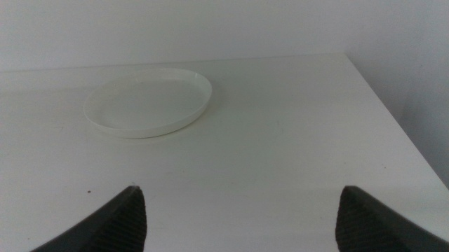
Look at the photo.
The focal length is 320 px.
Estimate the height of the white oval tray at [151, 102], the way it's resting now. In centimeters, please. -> 1.8
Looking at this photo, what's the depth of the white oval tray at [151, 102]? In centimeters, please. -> 48.7
